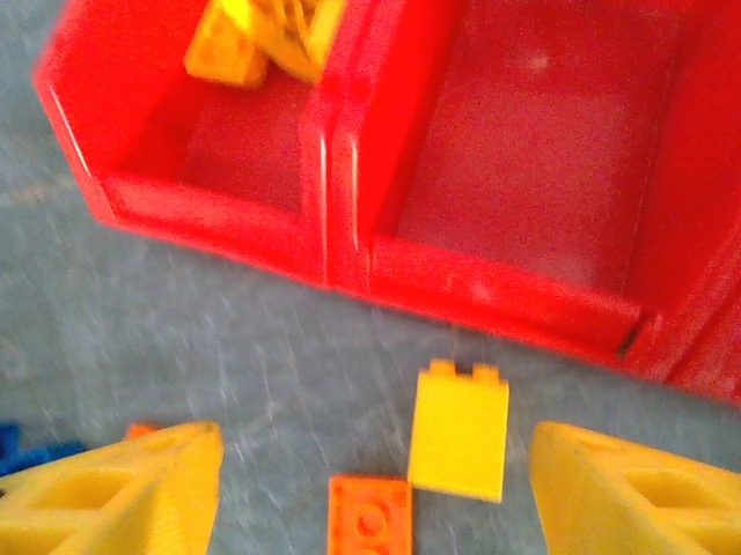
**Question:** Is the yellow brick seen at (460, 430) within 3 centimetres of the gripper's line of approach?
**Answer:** Nope.

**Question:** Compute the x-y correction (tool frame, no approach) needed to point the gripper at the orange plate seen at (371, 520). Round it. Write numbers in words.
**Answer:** Zero centimetres left; nine centimetres down.

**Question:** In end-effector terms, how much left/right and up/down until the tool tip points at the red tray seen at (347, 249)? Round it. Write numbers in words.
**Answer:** One centimetre left; one centimetre up.

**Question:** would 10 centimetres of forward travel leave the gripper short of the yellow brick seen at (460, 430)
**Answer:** Nope.

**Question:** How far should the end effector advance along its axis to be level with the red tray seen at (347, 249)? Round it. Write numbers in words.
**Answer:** Eight centimetres.

